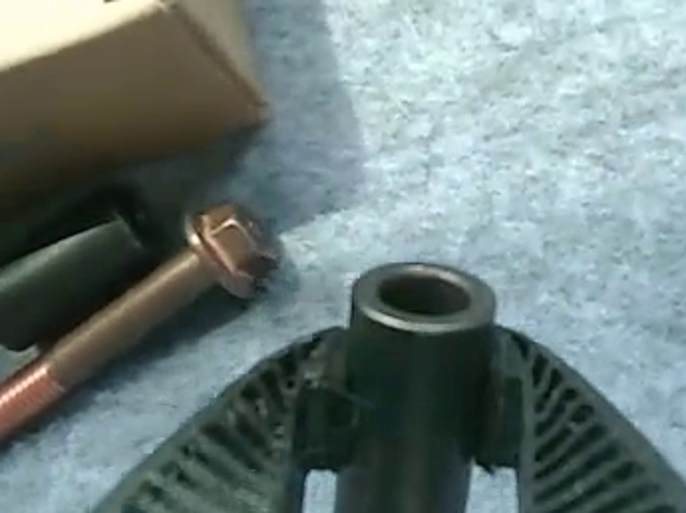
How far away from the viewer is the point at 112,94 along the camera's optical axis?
166mm

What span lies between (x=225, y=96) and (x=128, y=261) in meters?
0.037

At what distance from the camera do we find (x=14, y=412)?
0.188 metres

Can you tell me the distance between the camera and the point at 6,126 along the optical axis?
16.9 centimetres

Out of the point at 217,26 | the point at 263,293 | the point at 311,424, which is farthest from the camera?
the point at 263,293

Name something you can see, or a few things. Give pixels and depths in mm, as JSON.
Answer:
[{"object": "box", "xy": [2, 84], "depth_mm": 155}, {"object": "sleeve", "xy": [410, 402], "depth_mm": 109}, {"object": "bolt", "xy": [104, 342], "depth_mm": 184}]

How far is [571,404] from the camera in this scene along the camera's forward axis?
105mm

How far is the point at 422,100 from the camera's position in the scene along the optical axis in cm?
18.6

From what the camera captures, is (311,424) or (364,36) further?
(364,36)

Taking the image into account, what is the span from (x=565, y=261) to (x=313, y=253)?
0.051 metres

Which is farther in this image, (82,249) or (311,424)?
(82,249)

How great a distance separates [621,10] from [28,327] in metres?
0.134

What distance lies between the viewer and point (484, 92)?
7.19 inches

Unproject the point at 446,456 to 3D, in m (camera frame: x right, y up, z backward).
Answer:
(0.013, -0.024, -0.112)

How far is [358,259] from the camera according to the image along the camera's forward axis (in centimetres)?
18.2

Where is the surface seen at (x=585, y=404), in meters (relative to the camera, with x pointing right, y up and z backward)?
(0.029, -0.018, -0.105)

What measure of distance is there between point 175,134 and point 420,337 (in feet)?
0.325

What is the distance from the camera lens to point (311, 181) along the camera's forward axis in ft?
0.619
